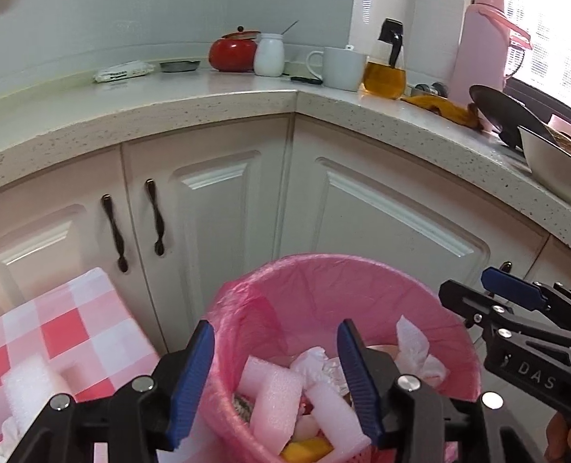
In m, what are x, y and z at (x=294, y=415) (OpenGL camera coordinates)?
(0.010, -0.182, -0.253)

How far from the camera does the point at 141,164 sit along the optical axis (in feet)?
1.14

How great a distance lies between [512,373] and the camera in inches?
3.75

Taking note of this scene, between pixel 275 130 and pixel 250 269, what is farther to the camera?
pixel 250 269

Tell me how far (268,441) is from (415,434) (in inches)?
8.92

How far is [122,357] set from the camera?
247 millimetres

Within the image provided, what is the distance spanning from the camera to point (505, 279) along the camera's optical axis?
0.18m

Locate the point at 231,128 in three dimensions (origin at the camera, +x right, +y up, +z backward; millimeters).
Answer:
(-80, 157, -422)

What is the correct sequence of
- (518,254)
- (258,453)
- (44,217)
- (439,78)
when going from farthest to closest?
(439,78)
(518,254)
(44,217)
(258,453)

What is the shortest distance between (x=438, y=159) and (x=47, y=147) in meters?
0.44

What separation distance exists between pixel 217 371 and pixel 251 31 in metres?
0.78

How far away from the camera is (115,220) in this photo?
354 mm

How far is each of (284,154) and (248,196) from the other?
0.10 meters

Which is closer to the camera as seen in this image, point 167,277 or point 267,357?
point 267,357

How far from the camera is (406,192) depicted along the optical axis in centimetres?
39.9

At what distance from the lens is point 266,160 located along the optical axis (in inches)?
20.07

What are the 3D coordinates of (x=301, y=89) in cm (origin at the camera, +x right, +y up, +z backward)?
(2.8, 23.8, -45.5)

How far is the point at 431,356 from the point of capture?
0.24 meters

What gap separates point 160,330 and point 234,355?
0.33m

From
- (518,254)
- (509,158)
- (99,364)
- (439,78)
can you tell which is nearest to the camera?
(99,364)

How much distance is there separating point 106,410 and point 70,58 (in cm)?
90.1

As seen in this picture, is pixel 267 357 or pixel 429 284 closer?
pixel 267 357

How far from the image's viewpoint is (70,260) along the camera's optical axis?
32.1 cm
